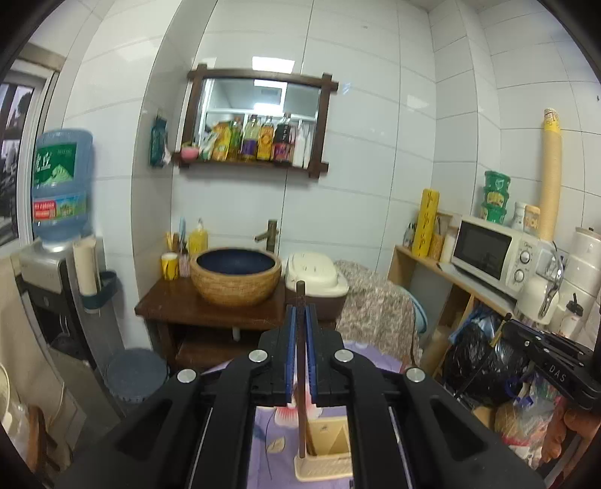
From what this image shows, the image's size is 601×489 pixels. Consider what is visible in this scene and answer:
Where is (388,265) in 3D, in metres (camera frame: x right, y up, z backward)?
(0.546, -0.078, -1.362)

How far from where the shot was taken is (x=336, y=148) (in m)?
1.104

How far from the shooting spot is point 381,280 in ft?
3.387

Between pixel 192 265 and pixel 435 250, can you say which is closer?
pixel 192 265

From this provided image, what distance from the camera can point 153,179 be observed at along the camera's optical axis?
2.622 feet

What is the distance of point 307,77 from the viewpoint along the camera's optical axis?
91.7 centimetres

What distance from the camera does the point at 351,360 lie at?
75mm

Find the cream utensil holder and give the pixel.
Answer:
(325, 451)

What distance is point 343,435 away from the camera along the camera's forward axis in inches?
10.96

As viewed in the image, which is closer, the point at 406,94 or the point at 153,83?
the point at 153,83

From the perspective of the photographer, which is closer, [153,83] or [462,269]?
[153,83]

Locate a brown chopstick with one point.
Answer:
[300,376]

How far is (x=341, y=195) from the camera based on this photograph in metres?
1.184

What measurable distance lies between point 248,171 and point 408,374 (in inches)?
44.98

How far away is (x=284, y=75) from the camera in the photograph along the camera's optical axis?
897 millimetres

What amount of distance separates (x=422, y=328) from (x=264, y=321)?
883 millimetres

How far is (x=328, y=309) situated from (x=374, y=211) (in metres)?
0.691

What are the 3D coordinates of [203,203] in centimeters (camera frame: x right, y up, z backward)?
(-49.7, 25.0, -108.0)

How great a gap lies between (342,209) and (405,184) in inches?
16.81
